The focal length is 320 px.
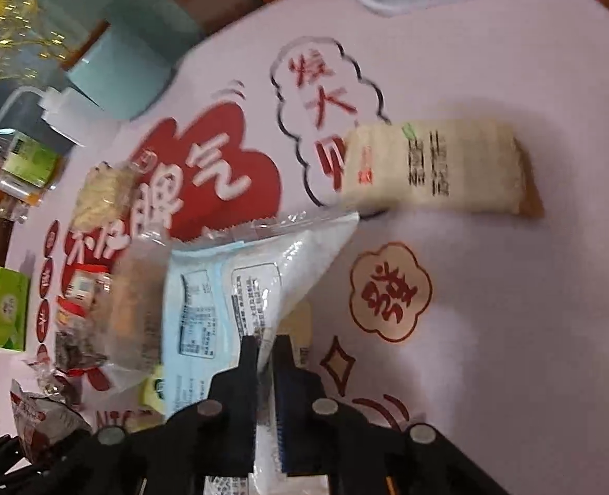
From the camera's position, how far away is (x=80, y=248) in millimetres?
329

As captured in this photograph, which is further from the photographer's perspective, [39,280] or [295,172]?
[39,280]

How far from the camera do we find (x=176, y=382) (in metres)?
0.15

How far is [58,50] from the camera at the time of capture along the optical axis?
0.32 metres

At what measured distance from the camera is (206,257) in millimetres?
150

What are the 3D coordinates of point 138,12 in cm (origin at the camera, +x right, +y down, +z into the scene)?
(-23.7, -36.9, 33.9)

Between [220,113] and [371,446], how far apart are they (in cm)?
31.1

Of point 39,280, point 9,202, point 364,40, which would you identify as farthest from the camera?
point 9,202

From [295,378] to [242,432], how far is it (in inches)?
1.07

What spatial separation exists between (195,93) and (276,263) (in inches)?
11.85

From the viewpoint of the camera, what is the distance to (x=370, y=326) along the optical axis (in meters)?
0.18

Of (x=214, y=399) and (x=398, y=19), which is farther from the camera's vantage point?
(x=398, y=19)

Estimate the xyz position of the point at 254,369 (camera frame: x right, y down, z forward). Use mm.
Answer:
(-16, 41, 101)

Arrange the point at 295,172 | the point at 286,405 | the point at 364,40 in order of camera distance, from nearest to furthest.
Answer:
the point at 286,405, the point at 295,172, the point at 364,40

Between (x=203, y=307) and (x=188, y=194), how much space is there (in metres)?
0.16

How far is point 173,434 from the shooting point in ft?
0.21

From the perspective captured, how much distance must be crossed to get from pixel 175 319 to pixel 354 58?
25.9 cm

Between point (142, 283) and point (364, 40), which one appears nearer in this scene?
point (142, 283)

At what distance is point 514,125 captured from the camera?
176mm

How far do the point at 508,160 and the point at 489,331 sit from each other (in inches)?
3.95

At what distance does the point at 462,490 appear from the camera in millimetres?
52

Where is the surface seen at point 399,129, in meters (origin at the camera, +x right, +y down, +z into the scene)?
(0.064, -0.077, 0.194)

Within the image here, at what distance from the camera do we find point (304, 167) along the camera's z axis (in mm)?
231
